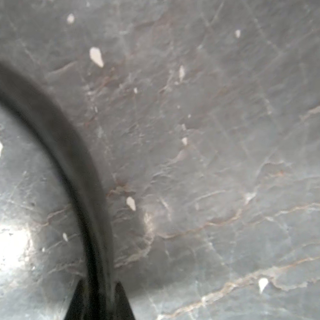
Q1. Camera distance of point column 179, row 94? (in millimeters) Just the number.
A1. 91

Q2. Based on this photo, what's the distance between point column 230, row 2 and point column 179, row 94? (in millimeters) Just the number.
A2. 35

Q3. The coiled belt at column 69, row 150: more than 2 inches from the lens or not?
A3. yes

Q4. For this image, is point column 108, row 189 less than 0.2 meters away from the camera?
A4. yes

